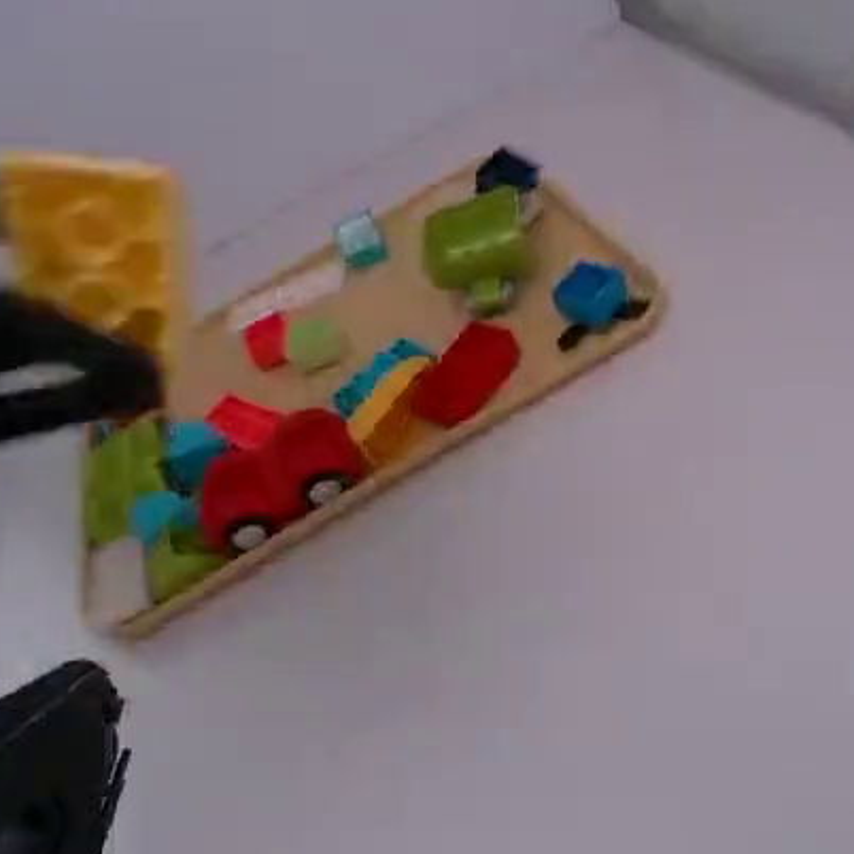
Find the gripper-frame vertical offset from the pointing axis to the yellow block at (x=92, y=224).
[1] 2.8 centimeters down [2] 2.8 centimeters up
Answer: 2
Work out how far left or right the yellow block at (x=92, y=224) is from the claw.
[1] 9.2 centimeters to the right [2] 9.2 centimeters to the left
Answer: 2
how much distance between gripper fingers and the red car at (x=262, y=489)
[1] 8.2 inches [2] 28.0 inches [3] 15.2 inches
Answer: 3
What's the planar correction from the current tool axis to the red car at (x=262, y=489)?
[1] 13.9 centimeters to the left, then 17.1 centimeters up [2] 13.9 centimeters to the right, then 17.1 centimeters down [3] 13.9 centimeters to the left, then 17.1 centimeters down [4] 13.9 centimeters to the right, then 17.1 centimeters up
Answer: 3
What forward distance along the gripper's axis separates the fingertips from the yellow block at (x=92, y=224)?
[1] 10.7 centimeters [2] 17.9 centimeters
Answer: 1
